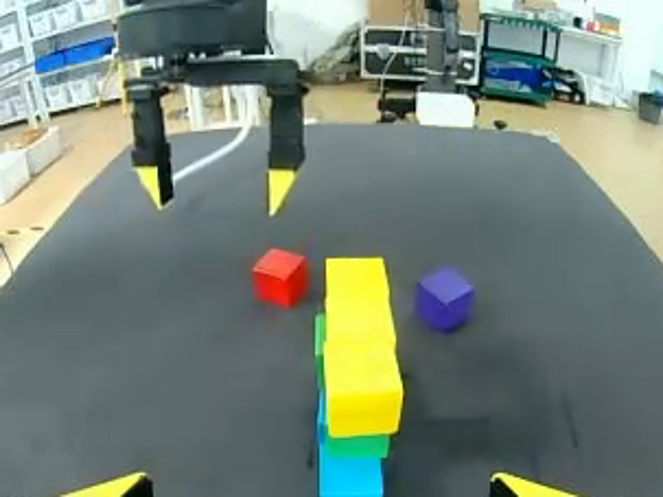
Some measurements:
(1) Adding atmospheric haze in post, where far objects fade toward gray, which of the yellow cube at (359, 373) or the purple cube at (443, 292) would fade more toward gray?
Solution: the purple cube
(2) Would the purple cube at (443, 292) take up less of the picture if it were relocated to the blue cube at (351, 482)'s position?
Solution: no
